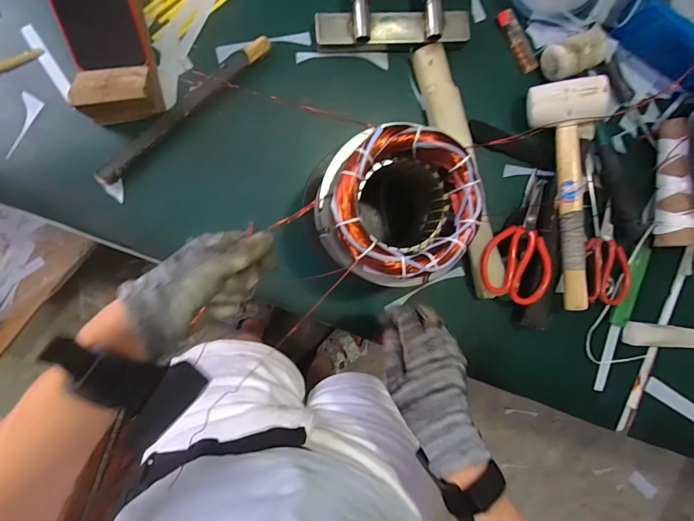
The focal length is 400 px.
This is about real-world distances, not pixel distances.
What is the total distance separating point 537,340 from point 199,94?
1.800ft

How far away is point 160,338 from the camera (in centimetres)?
29.7

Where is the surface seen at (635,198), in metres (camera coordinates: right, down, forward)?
(0.408, -0.087, 0.565)

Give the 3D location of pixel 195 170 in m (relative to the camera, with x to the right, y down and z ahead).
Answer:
(-0.191, -0.113, 0.502)

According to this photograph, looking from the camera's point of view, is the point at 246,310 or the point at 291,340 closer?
the point at 246,310

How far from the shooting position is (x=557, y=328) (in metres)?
0.545

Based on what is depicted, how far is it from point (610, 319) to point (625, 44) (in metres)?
0.377

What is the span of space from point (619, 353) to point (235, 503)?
1.783 feet

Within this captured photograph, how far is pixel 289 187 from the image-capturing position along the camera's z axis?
50.6cm

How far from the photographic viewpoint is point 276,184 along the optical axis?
19.97 inches

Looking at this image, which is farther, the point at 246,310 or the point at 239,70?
the point at 246,310

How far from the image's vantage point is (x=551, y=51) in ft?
1.706

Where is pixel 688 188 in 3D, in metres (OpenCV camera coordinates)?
(0.438, -0.093, 0.513)

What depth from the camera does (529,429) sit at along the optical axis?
1.387 metres

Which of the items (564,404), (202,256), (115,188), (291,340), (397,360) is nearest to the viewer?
(202,256)

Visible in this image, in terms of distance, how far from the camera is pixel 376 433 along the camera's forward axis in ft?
1.664

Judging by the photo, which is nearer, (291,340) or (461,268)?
(461,268)

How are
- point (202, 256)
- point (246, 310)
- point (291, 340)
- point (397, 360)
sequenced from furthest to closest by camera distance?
1. point (291, 340)
2. point (246, 310)
3. point (397, 360)
4. point (202, 256)

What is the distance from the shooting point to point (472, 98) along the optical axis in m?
0.559

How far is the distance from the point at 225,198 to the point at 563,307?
46.6 centimetres

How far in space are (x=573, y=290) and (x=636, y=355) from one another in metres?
0.154

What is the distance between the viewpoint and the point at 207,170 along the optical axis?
1.652 feet

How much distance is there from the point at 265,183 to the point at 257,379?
24.8 cm
